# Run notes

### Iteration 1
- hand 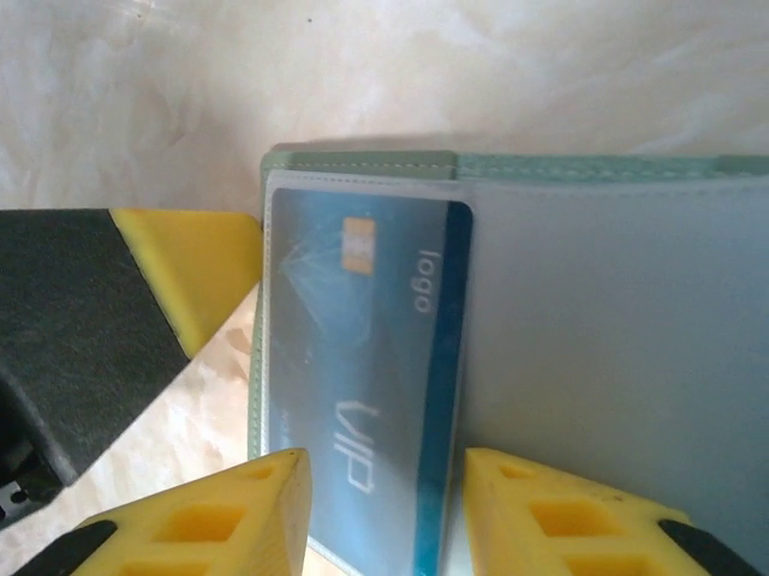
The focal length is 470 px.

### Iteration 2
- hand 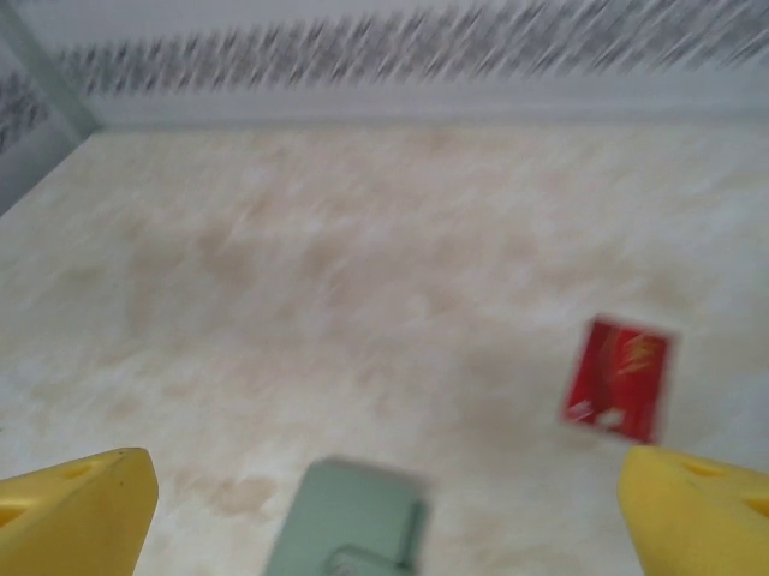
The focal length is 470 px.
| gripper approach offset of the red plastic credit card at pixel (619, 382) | 0.180 m |
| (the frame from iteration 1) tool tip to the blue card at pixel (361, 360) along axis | 0.023 m |
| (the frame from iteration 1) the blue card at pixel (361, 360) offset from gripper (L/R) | left: 0.006 m |
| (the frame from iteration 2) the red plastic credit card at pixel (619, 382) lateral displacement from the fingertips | right: 0.153 m |
